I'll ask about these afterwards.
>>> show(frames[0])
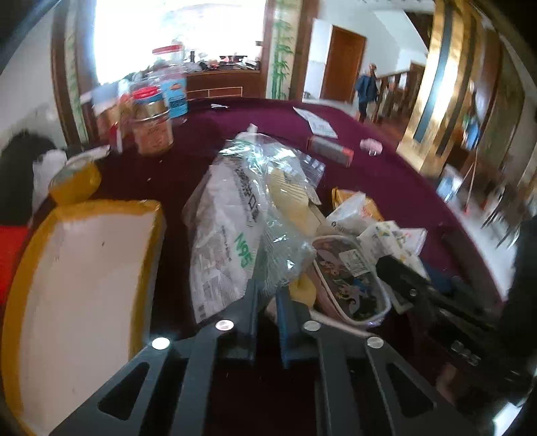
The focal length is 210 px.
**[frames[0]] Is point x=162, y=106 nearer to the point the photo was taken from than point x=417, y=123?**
yep

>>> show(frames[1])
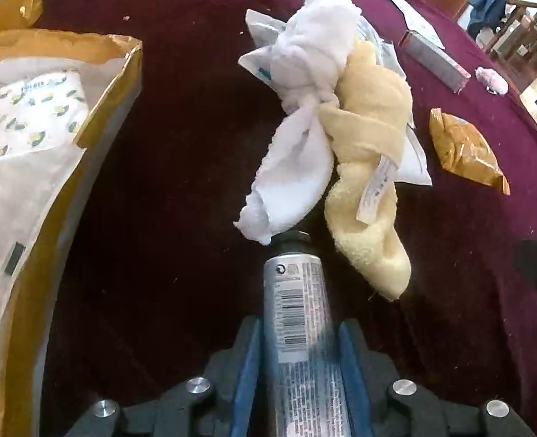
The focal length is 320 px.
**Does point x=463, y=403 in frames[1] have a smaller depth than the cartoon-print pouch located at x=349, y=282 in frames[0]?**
yep

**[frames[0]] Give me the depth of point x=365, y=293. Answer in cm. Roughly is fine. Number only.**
16

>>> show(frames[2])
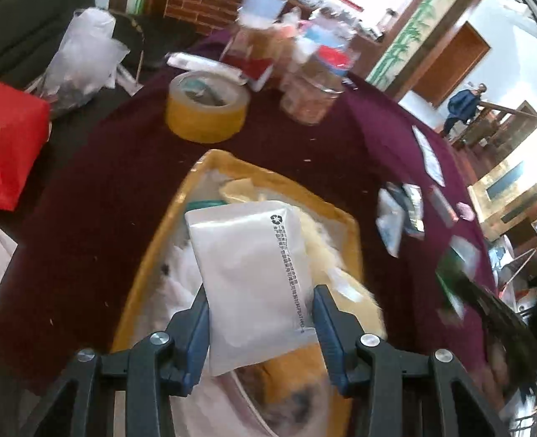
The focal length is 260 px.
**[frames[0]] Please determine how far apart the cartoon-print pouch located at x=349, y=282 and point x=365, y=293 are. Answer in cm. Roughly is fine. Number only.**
2

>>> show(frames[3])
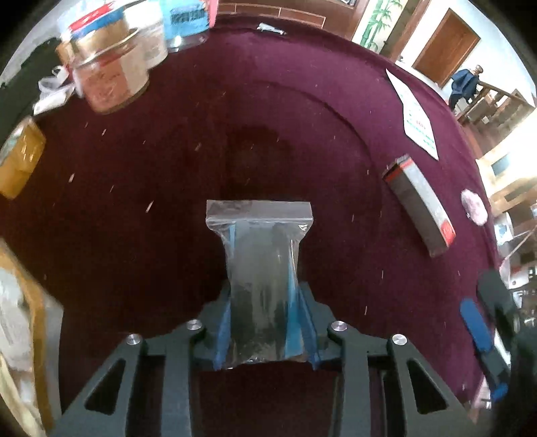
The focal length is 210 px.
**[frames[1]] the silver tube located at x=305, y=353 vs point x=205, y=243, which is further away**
point x=205, y=243

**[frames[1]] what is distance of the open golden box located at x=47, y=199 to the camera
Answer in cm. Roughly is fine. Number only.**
8

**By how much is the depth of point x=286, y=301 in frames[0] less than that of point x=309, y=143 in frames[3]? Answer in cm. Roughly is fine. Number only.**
7

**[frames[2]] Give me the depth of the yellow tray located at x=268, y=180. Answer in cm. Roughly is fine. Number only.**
27

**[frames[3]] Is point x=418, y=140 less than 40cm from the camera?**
yep

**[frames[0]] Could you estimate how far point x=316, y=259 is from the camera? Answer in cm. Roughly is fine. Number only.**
18

